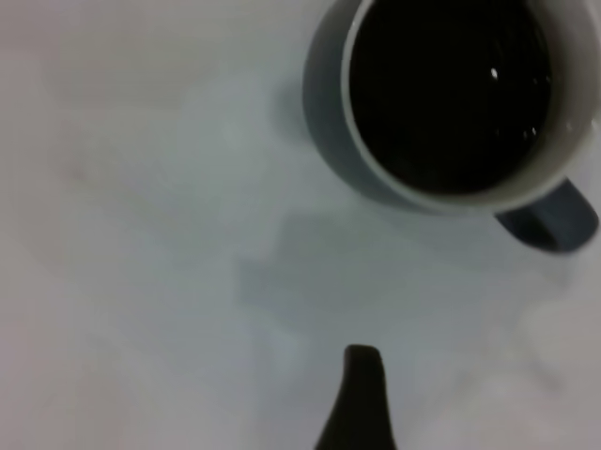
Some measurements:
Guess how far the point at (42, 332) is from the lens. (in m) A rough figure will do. 0.27 m
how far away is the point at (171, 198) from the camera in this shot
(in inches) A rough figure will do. 11 in
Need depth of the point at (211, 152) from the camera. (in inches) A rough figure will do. 10 in
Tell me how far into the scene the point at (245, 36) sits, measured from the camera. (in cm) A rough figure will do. 26 cm
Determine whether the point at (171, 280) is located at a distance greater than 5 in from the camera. yes
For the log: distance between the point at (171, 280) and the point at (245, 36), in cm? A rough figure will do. 12 cm
